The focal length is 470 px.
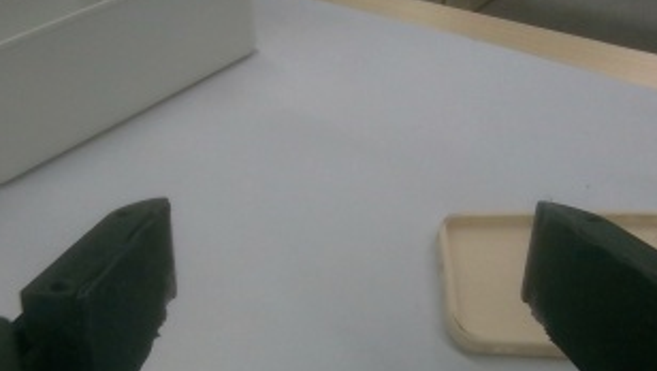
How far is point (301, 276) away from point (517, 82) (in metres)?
0.244

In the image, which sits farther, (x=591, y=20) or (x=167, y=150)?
(x=591, y=20)

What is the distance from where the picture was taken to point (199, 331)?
0.233 meters

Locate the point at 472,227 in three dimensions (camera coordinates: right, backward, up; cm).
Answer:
(8.2, -26.9, -2.4)

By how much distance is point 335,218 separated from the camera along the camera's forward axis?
0.928ft

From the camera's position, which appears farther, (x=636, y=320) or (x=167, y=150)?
(x=167, y=150)

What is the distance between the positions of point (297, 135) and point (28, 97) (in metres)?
0.188

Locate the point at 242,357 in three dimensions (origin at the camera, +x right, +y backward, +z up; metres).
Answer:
(-0.042, -0.221, -0.083)

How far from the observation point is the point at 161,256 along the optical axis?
0.088 metres

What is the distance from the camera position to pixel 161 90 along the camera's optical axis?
0.381 metres

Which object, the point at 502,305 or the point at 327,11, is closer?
the point at 502,305

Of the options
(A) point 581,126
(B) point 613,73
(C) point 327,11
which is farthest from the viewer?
(C) point 327,11

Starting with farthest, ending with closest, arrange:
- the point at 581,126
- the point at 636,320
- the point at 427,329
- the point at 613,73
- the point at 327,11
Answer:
the point at 327,11 → the point at 613,73 → the point at 581,126 → the point at 427,329 → the point at 636,320

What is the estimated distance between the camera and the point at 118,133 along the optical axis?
364 mm

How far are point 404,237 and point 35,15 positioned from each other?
0.365 m

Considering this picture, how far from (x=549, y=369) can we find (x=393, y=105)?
0.717 ft

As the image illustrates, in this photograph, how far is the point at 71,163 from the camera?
0.341 metres

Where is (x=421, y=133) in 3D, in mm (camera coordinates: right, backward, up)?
(66, -337, 37)

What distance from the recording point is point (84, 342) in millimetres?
62

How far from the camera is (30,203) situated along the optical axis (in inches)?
12.26

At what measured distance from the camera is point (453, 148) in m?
0.322

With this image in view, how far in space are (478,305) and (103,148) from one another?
0.289 meters

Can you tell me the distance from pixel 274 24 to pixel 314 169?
235mm
